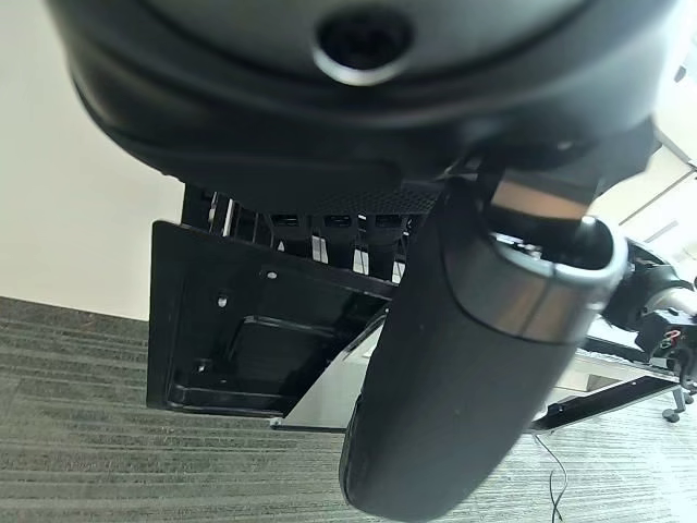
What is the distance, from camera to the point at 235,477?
63.3 centimetres

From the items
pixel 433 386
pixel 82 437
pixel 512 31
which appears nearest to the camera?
pixel 512 31

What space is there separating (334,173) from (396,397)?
0.054 meters

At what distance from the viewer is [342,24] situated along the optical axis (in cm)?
4.4

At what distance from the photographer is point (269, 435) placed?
703mm

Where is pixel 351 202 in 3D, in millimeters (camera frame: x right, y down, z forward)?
(-3, -17, 78)

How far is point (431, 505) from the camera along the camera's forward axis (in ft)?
0.295

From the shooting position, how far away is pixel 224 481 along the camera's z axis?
2.041 feet

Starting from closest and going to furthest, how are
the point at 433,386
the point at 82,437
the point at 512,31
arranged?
the point at 512,31, the point at 433,386, the point at 82,437

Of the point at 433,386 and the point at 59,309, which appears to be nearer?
the point at 433,386

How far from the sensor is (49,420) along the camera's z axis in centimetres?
55.1

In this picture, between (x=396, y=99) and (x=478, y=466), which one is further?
(x=478, y=466)

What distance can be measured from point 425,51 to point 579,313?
0.052m

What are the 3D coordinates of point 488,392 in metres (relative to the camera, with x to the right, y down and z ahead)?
(0.027, 0.025, 0.071)

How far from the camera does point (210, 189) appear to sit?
0.067 m

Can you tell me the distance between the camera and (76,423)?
56.6 cm

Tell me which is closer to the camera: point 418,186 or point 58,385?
point 418,186

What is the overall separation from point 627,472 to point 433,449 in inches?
60.91

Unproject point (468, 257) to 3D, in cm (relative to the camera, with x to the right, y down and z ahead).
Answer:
(2.0, -0.3, 6.2)

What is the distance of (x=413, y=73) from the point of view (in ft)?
0.160

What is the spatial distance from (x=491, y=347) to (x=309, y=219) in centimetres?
8.4

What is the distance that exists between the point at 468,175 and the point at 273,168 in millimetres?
37

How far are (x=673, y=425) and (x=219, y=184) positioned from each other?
2.063 metres
